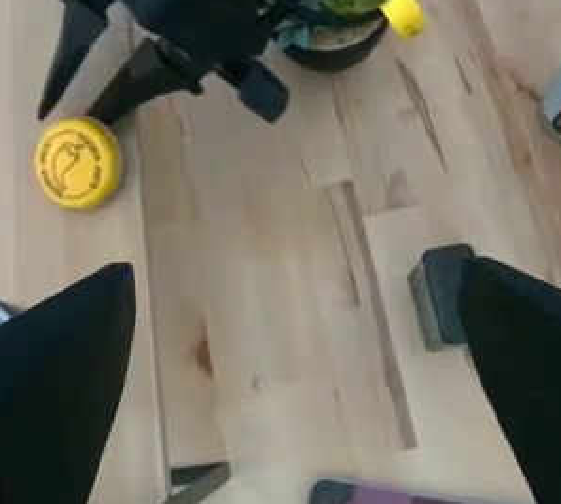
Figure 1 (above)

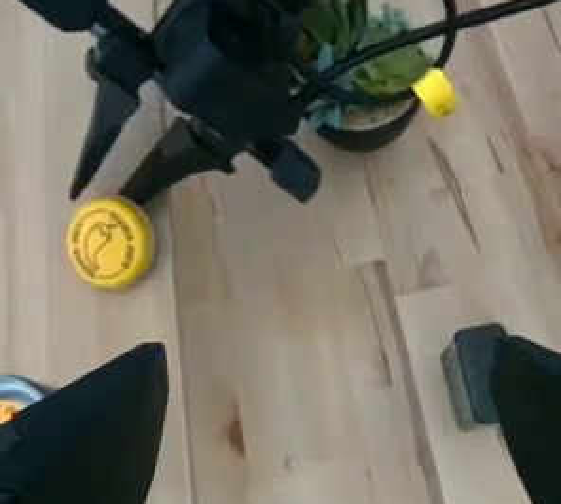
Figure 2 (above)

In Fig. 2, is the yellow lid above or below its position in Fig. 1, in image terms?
below

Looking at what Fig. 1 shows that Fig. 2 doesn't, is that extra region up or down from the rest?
down

